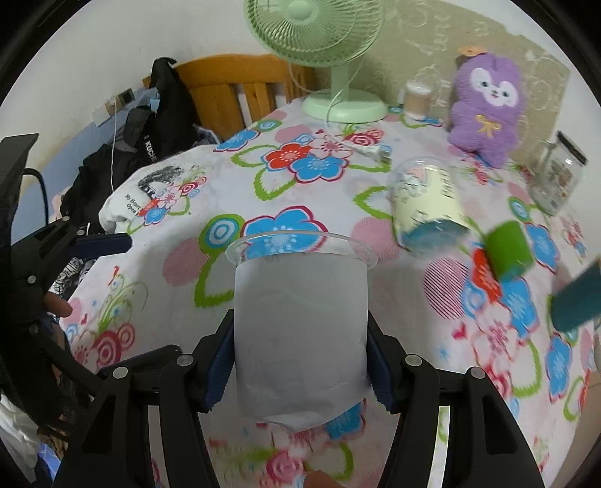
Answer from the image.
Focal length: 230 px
**How much distance separates the camera from the cream printed cup seen at (424, 202)? Report lengths in cm.**
Approximately 16.4 centimetres.

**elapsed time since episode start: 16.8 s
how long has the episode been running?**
It has been running for 16.8 s.

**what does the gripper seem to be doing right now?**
gripping a white-wrapped cup

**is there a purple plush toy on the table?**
Yes, there's a purple plush toy toward the back of the table.

**From this vantage point, how far off is the floral tablecloth seen at (188, 210)? Report lengths in cm.**
Approximately 26.9 centimetres.

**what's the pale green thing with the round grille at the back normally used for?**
It's a fan, used for blowing air to cool people or a room.

